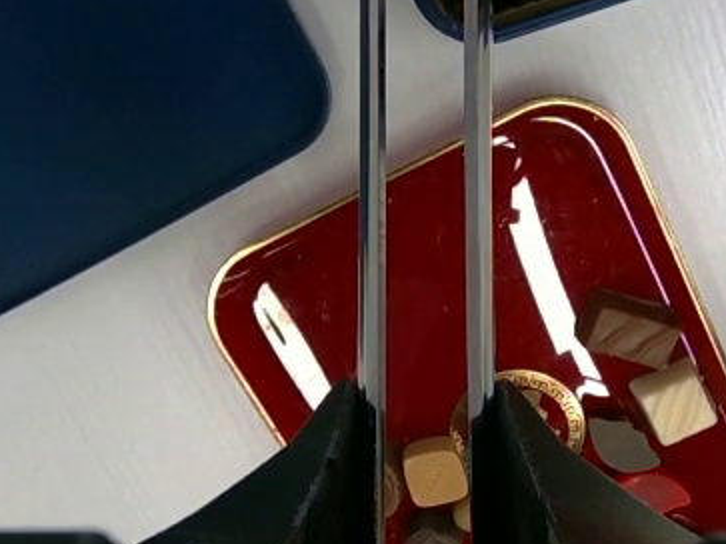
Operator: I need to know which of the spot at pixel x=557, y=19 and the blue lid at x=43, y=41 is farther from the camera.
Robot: The blue lid at x=43, y=41
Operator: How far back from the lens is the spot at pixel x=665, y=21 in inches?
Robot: 10.5 inches
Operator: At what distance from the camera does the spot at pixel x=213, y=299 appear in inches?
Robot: 11.6 inches
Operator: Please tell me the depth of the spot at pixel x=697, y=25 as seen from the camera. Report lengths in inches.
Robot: 10.5 inches
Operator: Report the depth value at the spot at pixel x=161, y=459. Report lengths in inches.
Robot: 13.4 inches
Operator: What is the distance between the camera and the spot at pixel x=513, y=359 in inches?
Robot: 12.1 inches
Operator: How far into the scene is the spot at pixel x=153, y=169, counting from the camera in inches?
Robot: 12.0 inches
